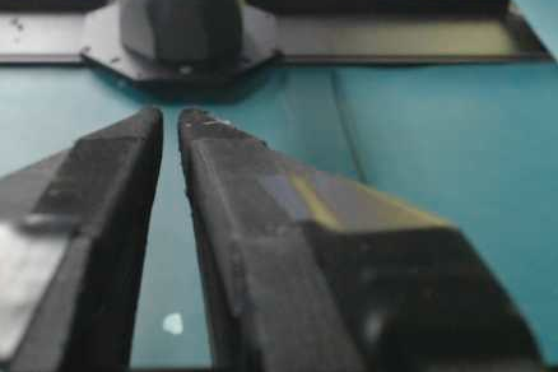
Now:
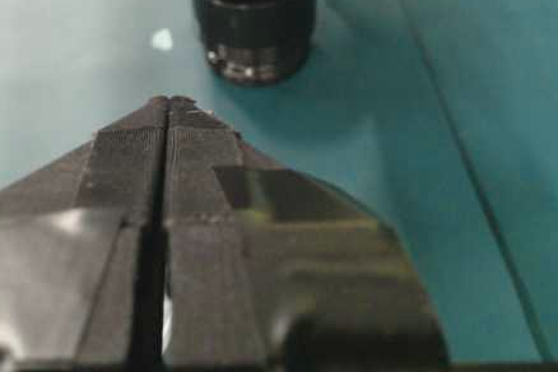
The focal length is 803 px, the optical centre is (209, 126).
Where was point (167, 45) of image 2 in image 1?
[178, 328]
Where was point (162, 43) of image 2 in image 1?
[173, 325]
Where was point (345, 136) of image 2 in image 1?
out of view
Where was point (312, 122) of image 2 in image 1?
out of view
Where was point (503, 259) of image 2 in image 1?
out of view
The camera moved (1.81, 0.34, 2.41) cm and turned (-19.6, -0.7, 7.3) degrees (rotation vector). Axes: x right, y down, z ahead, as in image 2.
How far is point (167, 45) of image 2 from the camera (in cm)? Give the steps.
In image 1: (178, 328)
Lens distortion: small
Without the rotation = (178, 328) rotated by (19.6, 0.7, -7.3) degrees = (196, 51)
Parallax in x = 196 - 167 = 29 px
Pixels from centre = 196 - 209 = -13 px
Depth = (focal length * move right - pixels from centre * move ahead) / parallax = (803 * 1.81 - (-13) * 2.41) / 29 = (1453.43 - (-31.33)) / 29 = 1484.76 / 29 = 51.2 cm
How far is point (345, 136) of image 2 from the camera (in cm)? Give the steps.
In image 1: out of view, so can't triangulate
Depth by eye ~ 44.0 cm
